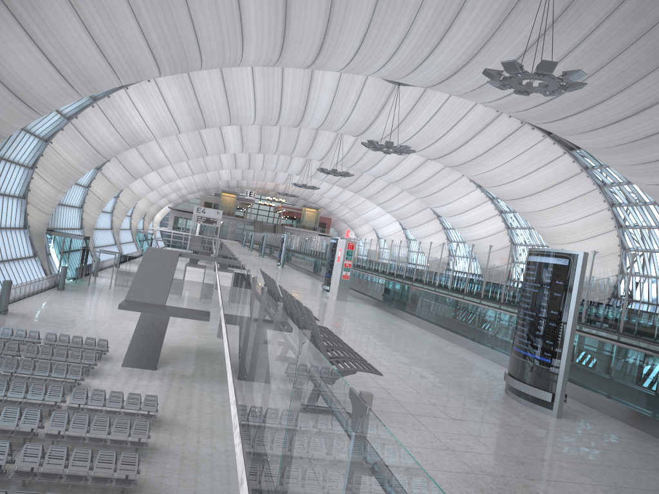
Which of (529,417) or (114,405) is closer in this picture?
(529,417)

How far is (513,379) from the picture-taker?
6.94 meters

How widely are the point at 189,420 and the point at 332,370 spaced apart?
61.4 feet

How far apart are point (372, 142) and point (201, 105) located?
13.5 meters

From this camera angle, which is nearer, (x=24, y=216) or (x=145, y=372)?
(x=145, y=372)

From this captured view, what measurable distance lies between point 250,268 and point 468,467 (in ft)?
73.1

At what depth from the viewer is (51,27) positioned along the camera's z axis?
76.6 feet

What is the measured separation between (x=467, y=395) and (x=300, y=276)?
65.6ft

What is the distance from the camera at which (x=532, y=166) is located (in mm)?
47483

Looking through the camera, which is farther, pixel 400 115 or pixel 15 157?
pixel 400 115

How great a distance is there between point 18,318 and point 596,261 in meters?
29.9

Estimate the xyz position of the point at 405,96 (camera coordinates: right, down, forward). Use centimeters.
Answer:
(576, -1139, 4309)

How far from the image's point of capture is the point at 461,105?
43357 mm

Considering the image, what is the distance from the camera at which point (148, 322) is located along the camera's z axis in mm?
28339

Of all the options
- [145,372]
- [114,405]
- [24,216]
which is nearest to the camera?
[114,405]

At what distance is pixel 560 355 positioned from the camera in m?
6.41

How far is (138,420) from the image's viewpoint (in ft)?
52.0

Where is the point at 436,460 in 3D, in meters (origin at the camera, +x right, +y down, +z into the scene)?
(0.80, 1.61, 4.28)

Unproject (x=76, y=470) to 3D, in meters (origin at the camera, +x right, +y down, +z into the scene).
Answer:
(-5.80, 5.13, 13.09)

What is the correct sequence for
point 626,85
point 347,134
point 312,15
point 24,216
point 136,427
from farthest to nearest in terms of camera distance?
point 347,134, point 24,216, point 626,85, point 312,15, point 136,427

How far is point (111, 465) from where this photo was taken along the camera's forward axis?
13.3 m

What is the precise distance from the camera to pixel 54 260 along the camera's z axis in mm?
48042

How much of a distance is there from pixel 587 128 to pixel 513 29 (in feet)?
33.0
